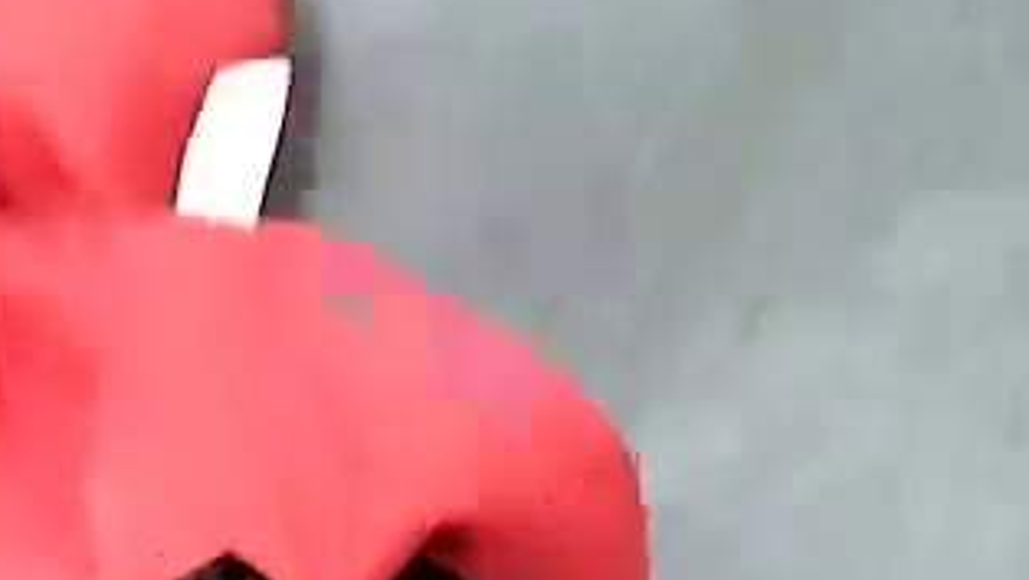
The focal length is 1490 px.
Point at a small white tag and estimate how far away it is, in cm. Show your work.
Position in the image: (234, 142)
Edge pixels: (195, 125), (277, 147)
Size in the image = √((277 - 195)² + (147 - 125)²) = 85 px
True size ≈ 1.6 cm
Distance = focal length · true size / size in the image = 1490 · 1.6 / 85 = 28.0 cm
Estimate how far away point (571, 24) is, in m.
0.291
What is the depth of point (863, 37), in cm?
28.0
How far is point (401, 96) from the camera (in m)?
0.298
